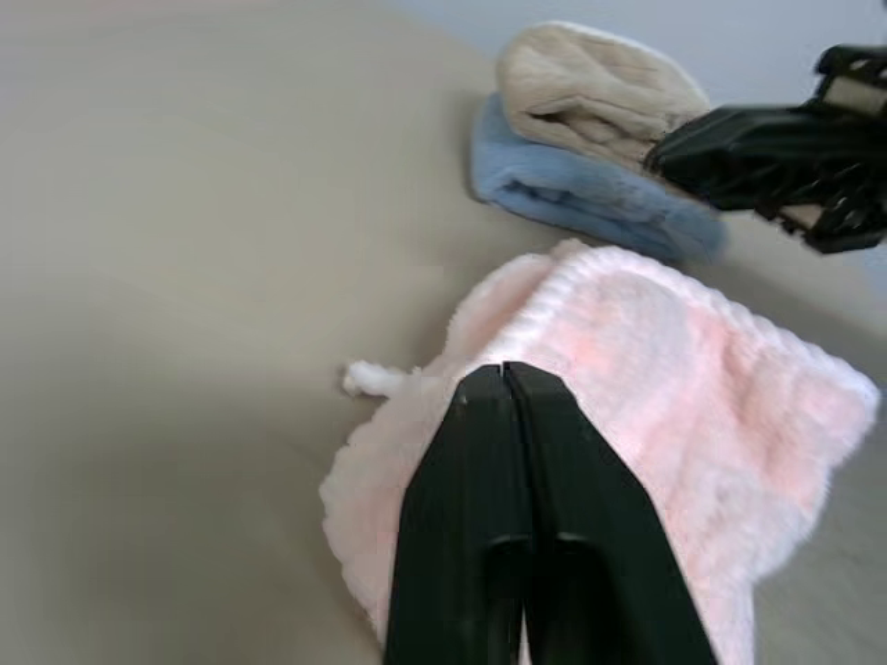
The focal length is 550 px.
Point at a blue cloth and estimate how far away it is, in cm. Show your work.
Position in the image: (582, 198)
Edges: (471, 137), (694, 259)
Span in the image = sqrt((694 - 471)**2 + (259 - 137)**2) = 254 px
Physical span ~ 15.0 cm
Distance from the camera = focal length * physical span / span in the image = 550 * 15.0 / 254 = 32.5 cm
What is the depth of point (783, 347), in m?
0.169
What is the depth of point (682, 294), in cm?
16.7
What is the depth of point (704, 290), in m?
0.171
